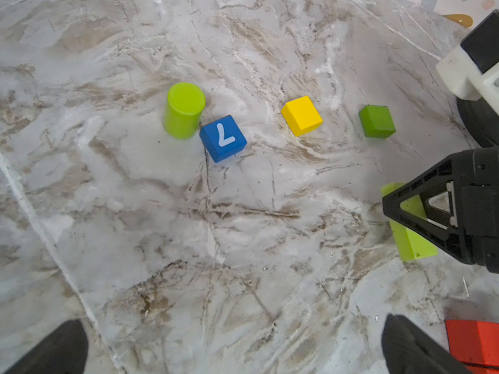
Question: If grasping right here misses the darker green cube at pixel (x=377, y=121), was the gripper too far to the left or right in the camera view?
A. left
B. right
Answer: A

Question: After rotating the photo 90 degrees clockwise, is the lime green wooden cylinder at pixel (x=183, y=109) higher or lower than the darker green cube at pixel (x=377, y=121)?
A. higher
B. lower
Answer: A

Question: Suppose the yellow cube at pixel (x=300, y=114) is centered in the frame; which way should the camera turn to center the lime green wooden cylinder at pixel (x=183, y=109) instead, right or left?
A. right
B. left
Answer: B

